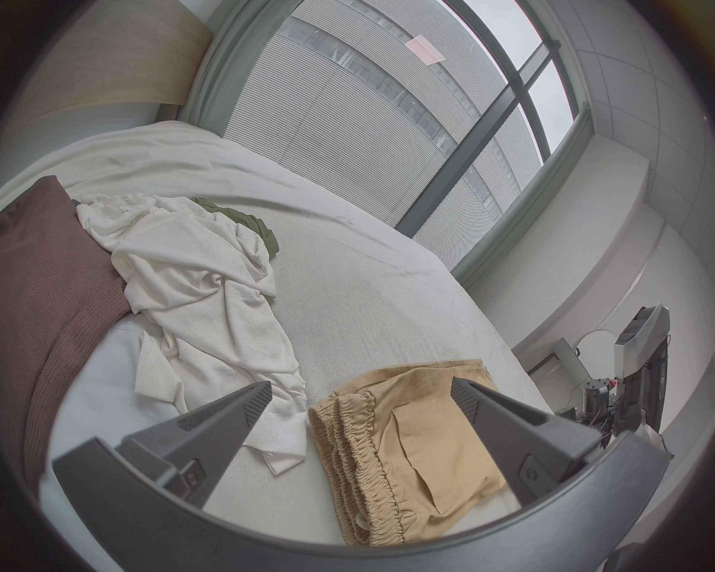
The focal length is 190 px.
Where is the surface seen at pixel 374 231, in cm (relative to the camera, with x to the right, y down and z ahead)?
(7.3, -23.5, 80.3)

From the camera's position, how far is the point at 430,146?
1098 mm

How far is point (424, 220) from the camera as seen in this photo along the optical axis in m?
1.353

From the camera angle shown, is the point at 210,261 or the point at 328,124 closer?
the point at 210,261

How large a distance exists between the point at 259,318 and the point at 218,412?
0.129 meters

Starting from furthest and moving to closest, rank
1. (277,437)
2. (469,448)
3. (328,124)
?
(328,124)
(469,448)
(277,437)

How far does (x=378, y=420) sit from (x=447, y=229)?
5.325 ft

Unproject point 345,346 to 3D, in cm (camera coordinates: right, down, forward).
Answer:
(-1.6, 8.1, 25.6)

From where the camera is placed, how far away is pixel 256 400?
0.243 feet

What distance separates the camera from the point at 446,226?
4.754 feet

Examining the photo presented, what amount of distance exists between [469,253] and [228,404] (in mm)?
1963

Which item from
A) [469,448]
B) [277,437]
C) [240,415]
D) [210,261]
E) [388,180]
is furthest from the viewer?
[388,180]

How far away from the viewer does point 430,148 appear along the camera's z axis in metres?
1.105

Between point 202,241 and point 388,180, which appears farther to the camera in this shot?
point 388,180

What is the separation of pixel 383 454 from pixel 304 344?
14.3 cm

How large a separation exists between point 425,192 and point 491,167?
591 millimetres

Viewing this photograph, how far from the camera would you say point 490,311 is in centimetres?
169.2

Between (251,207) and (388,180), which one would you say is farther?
(388,180)

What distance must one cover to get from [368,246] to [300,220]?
0.780ft

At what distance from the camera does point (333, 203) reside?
2.593 feet

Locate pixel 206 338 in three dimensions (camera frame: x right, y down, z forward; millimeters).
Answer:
(-115, 40, 122)

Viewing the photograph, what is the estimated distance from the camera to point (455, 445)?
7.51 inches

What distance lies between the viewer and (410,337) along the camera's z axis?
14.47 inches
